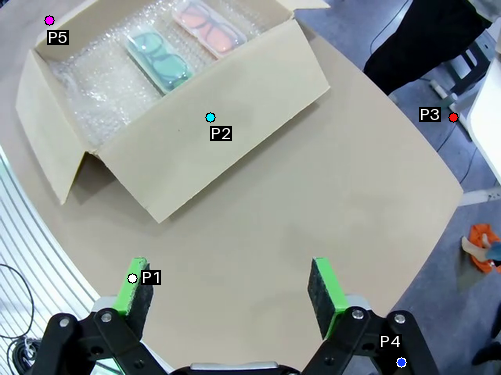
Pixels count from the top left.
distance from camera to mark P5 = 44.0 cm
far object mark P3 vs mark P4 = mark P3
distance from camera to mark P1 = 11.5 cm
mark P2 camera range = 36.1 cm
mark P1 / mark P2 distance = 28.3 cm
